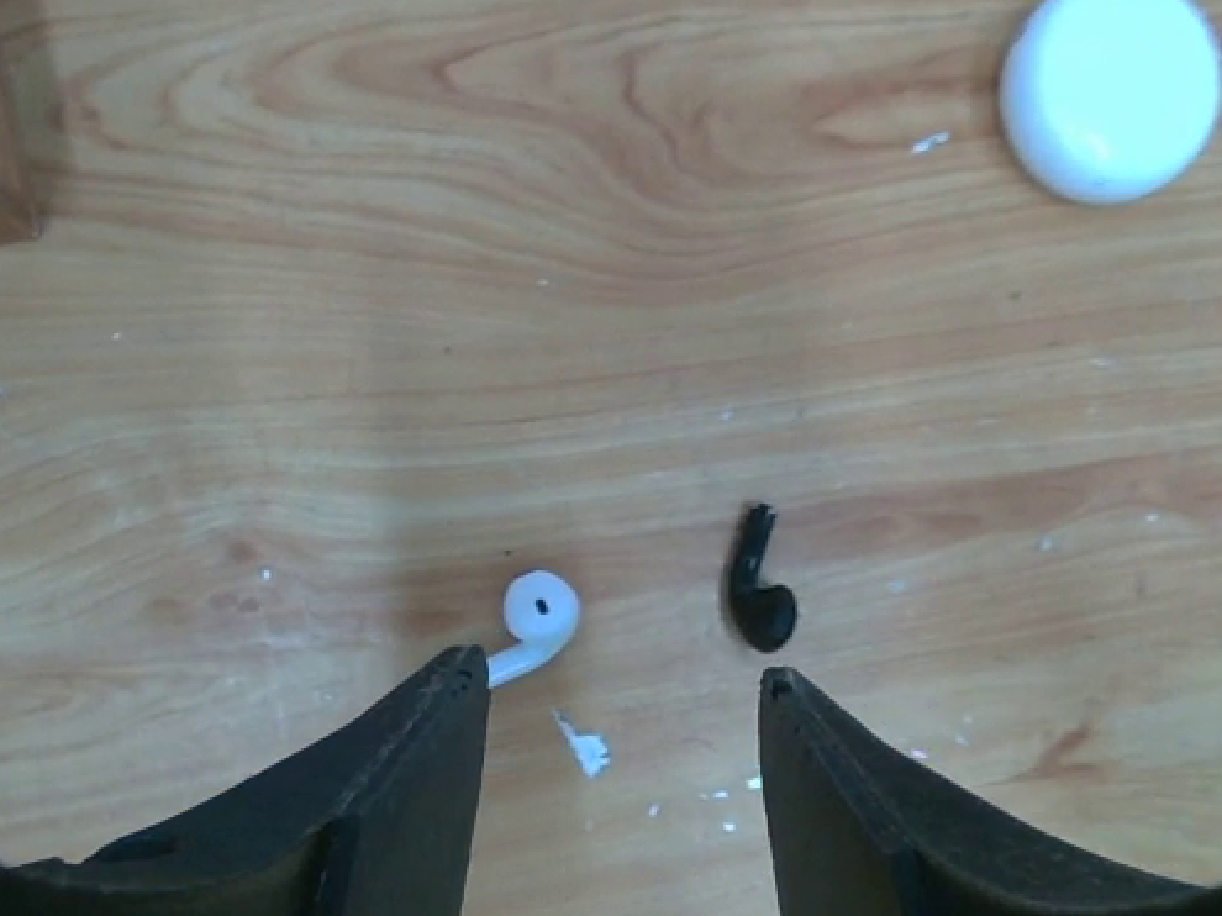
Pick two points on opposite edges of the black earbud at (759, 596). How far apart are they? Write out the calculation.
Real size ~ 2.9 cm
Endpoints: (743, 523), (772, 651)
Size in the image = sqrt((772 - 743)**2 + (651 - 523)**2) = 131 px
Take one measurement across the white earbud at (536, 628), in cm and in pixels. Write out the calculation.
Real size ~ 2.2 cm
Endpoints: (525, 675), (550, 574)
Size in the image = sqrt((550 - 525)**2 + (675 - 574)**2) = 104 px
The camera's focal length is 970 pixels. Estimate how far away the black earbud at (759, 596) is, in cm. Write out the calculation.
Distance = focal length * real size / size in the image = 970 * 2.9 / 131 = 21.5 cm
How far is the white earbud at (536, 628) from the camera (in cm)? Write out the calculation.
Distance = focal length * real size / size in the image = 970 * 2.2 / 104 = 20.5 cm
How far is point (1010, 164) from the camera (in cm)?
22.6
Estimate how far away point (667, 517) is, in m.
0.215
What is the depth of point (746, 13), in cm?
21.4
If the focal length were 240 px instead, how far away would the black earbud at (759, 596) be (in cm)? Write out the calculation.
Distance = focal length * real size / size in the image = 240 * 2.9 / 131 = 5.3 cm
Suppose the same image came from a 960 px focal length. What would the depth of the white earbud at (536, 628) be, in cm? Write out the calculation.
Distance = focal length * real size / size in the image = 960 * 2.2 / 104 = 20.3 cm
